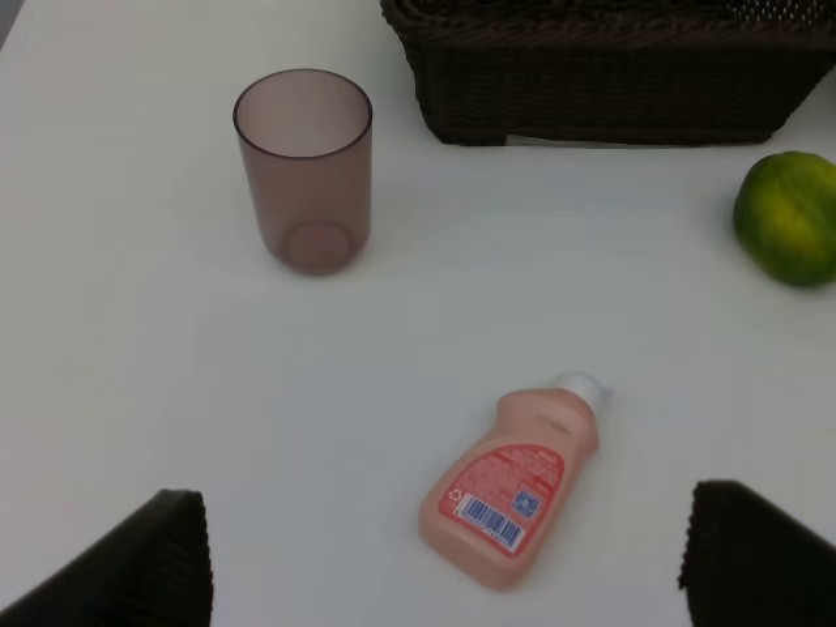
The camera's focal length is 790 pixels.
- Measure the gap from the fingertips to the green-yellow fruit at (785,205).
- 15.5 inches
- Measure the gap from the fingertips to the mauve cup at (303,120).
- 13.8 inches
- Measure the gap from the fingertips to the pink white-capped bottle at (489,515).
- 9.4 inches
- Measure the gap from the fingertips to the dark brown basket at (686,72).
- 16.5 inches
